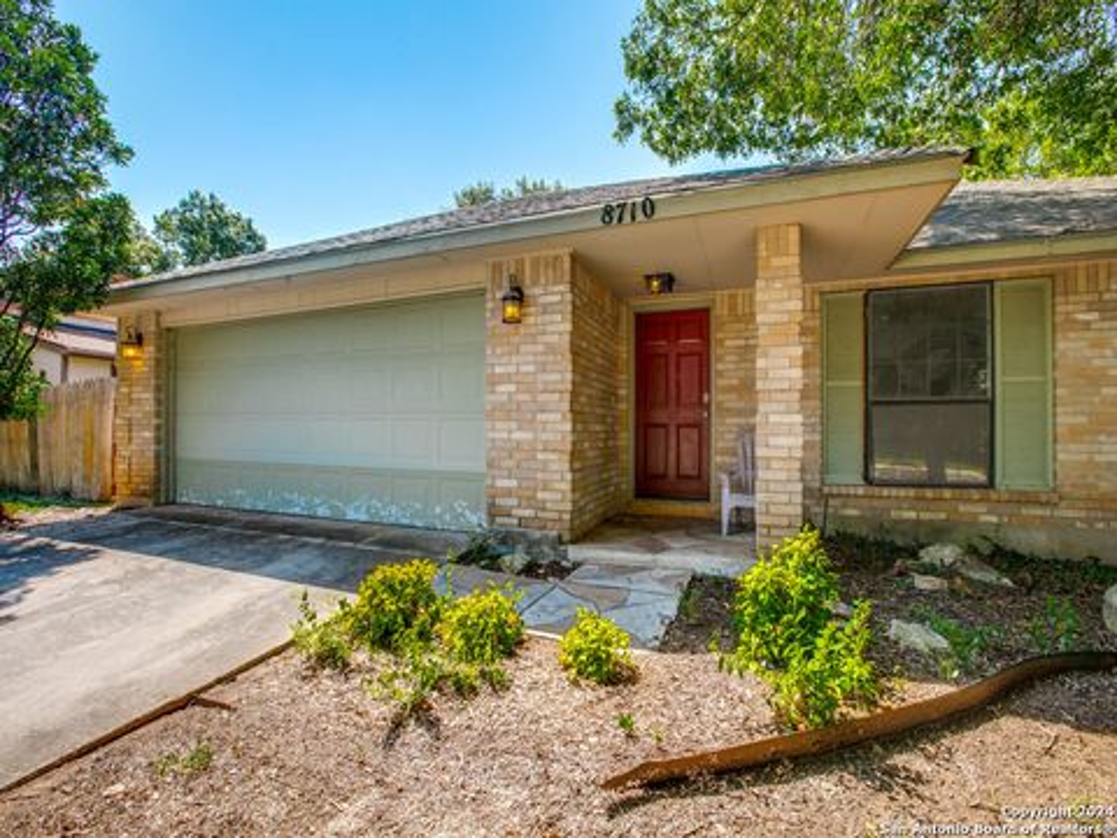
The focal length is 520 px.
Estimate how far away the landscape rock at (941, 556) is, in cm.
416.8
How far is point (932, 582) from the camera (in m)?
3.631
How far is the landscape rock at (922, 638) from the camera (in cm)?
274.6
